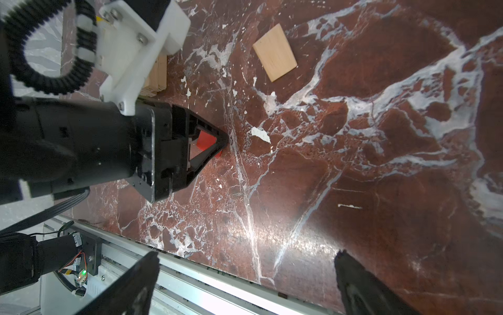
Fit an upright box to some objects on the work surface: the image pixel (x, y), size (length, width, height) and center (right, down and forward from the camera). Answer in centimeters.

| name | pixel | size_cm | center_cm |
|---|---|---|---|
| wooden block | [273, 50] | [3.1, 2.9, 2.5] | [2.5, -9.6, 18.0] |

